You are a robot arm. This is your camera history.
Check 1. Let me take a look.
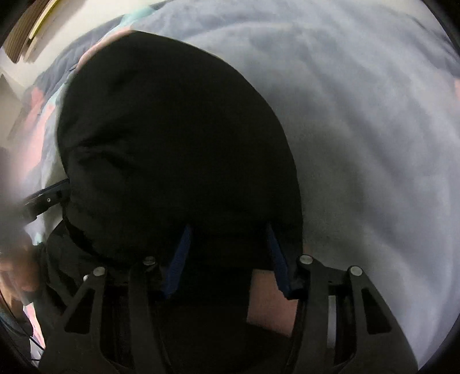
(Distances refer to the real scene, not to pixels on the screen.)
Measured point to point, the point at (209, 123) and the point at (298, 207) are 3.5 in apart.
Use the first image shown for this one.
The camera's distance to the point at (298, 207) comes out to 4.9 in.
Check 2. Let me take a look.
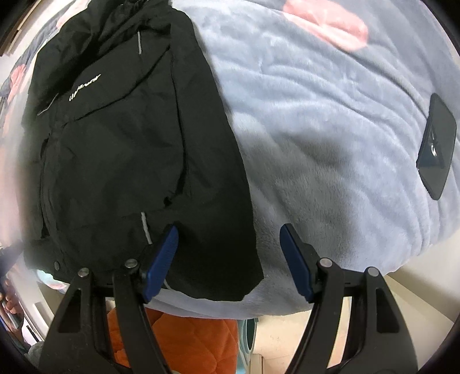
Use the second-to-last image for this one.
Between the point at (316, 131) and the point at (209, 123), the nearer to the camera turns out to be the point at (209, 123).
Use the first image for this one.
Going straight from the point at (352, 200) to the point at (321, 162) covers 1.7 in.
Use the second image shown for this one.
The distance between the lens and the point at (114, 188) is 5.7 in.
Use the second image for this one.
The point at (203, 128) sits 5.5 in from the camera.
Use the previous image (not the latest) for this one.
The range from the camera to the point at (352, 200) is 4.7 in.
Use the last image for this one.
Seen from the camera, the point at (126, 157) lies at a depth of 5.8 in.
